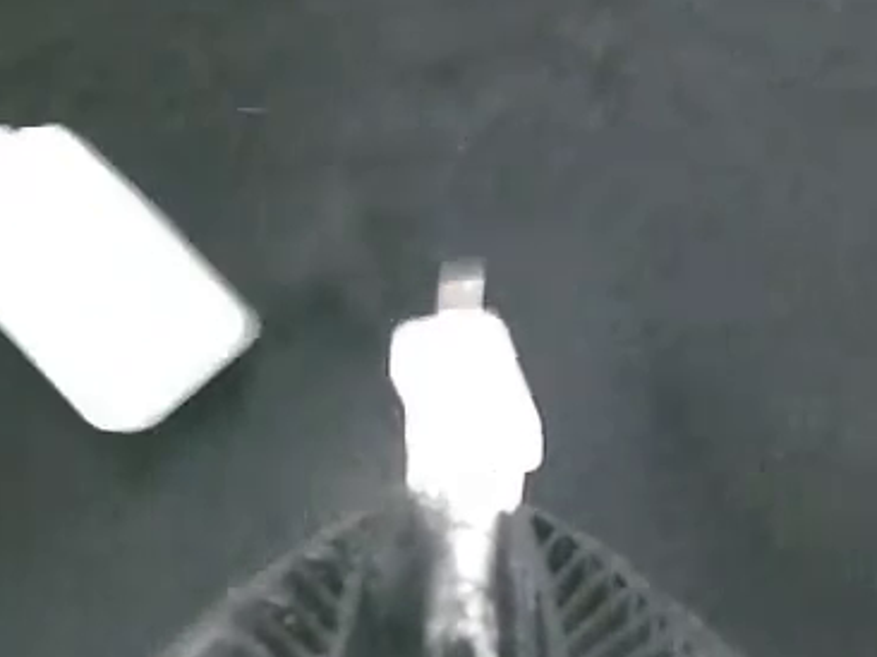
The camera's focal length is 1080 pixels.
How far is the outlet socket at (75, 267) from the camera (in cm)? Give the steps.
Real span ≈ 3.4 cm
Edge pixels: (6, 332), (148, 200)
Span in the image = √((148 − 6)² + (332 − 200)²) = 194 px
Depth = focal length × real span / span in the image = 1080 × 3.4 / 194 = 18.9 cm
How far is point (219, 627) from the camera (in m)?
0.100
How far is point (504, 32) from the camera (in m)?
0.201
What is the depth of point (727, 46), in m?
0.207
